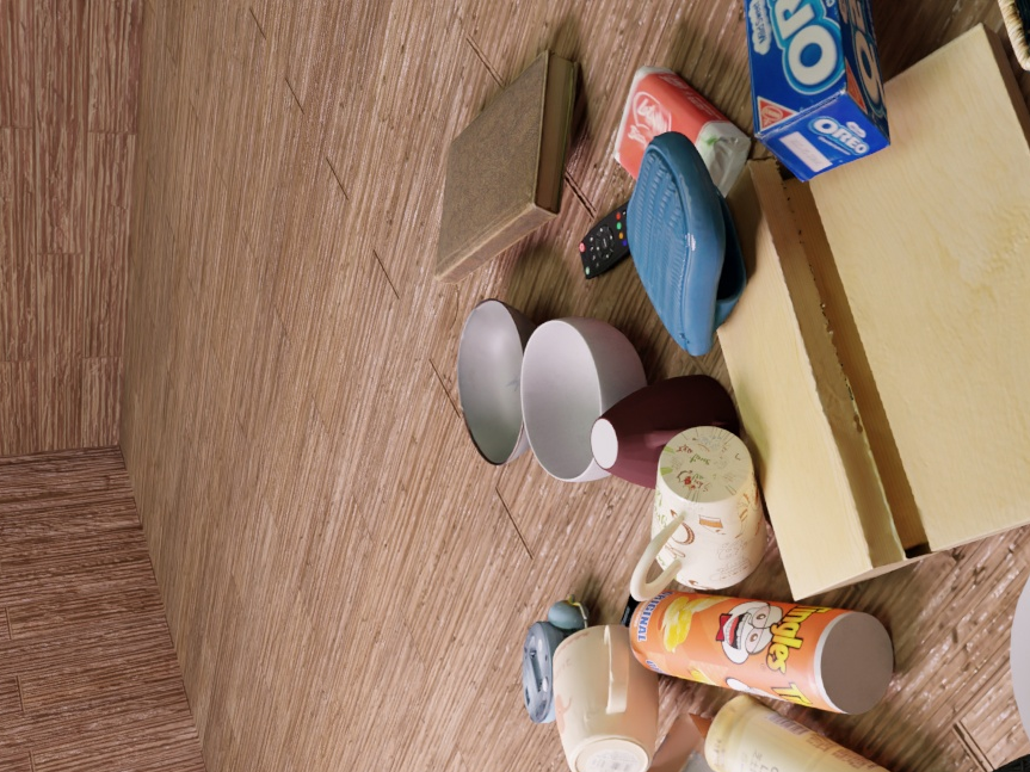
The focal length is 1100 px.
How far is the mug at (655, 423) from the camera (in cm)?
78.4
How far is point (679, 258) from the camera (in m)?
0.628
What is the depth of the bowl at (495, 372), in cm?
100.0
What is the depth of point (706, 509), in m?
0.679
